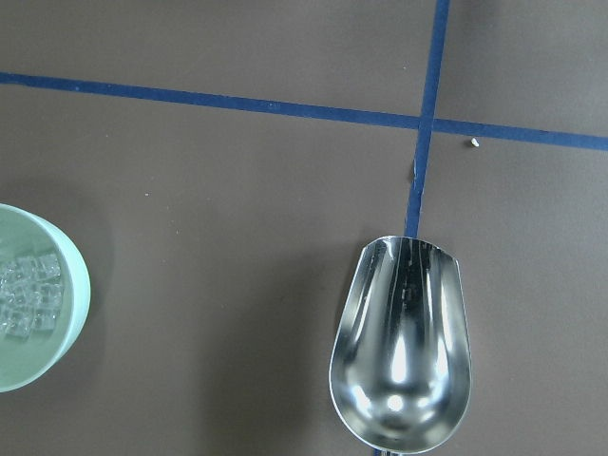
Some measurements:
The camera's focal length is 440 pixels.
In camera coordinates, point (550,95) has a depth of 332 mm.
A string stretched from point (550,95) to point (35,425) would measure 491 mm.
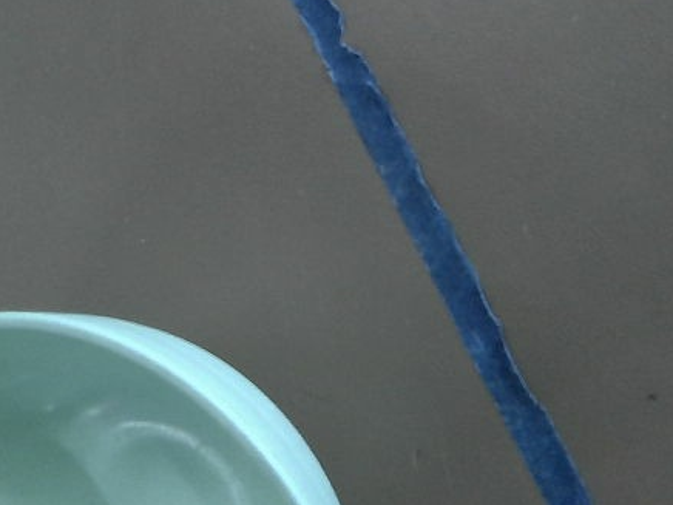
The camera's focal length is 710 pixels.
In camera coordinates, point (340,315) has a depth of 183 mm.
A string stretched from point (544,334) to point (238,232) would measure 80 mm.
